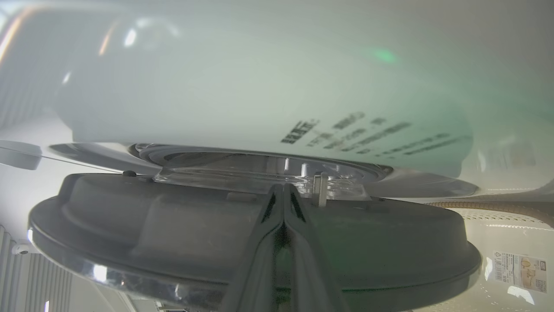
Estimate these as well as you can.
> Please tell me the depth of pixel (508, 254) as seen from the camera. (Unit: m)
0.380 m.
